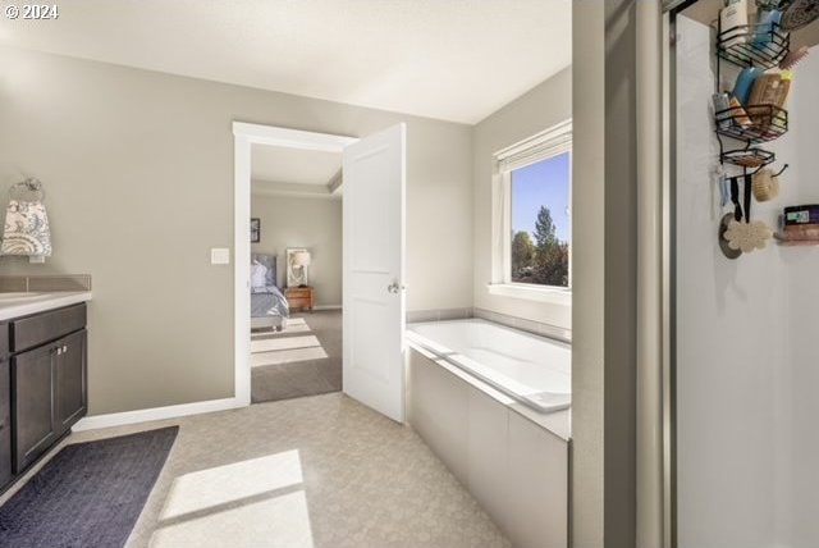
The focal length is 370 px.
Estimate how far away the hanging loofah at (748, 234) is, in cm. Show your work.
Endpoints: (724, 236), (773, 236)
Real size: about 12.1 cm
Size in the image = 773 - 724 = 49 px
Depth = focal length * real size / size in the image = 370 * 12.1 / 49 = 91.4 cm
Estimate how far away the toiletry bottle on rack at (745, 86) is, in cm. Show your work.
Endpoints: (757, 67), (740, 103)
Real size: about 9.8 cm
Size in the image = sqrt((757 - 740)^2 + (103 - 67)^2) = 40 px
Depth = focal length * real size / size in the image = 370 * 9.8 / 40 = 90.7 cm
